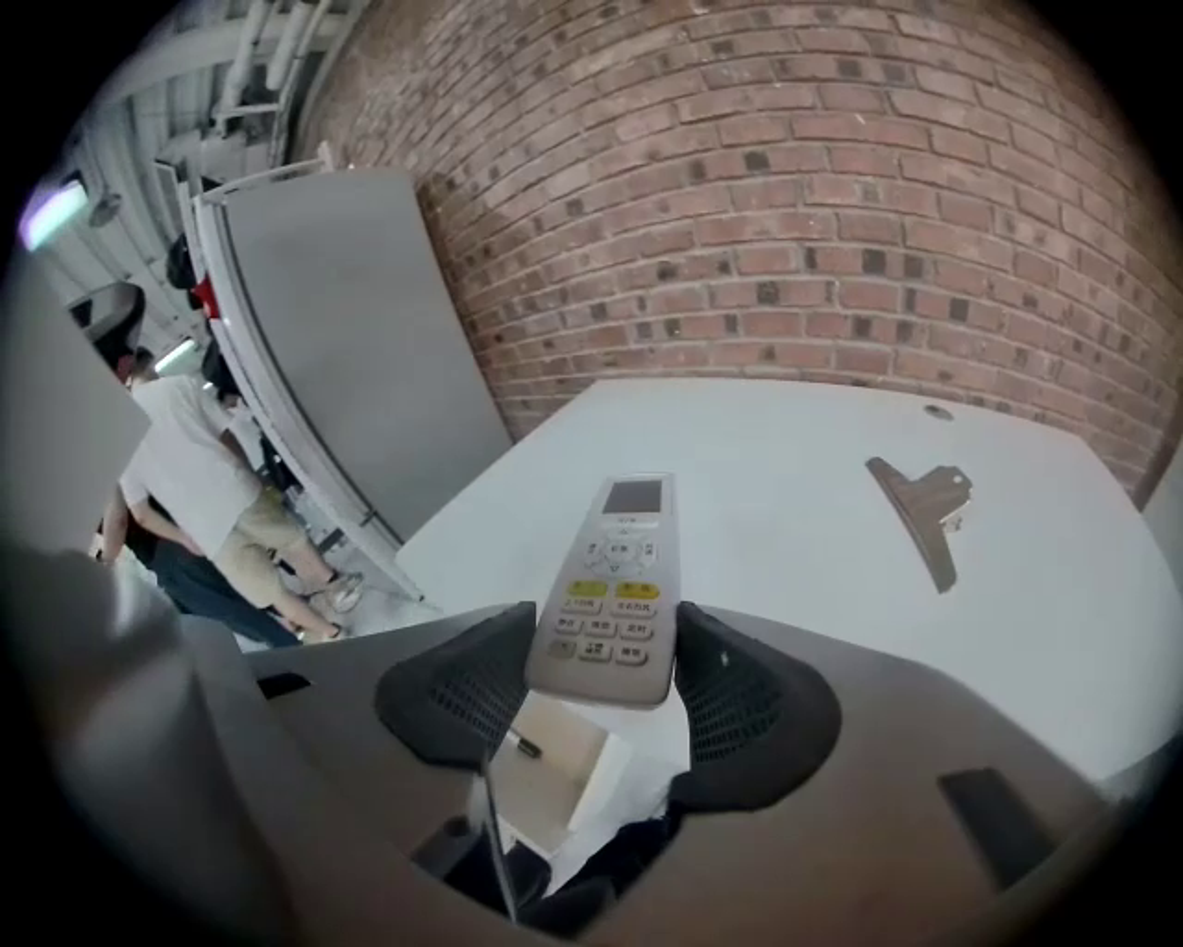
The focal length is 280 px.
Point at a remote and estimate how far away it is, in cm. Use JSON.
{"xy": [605, 633], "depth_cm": 9.1}
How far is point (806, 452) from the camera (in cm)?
31.6
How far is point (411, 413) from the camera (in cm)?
62.9
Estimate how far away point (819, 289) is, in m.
0.360
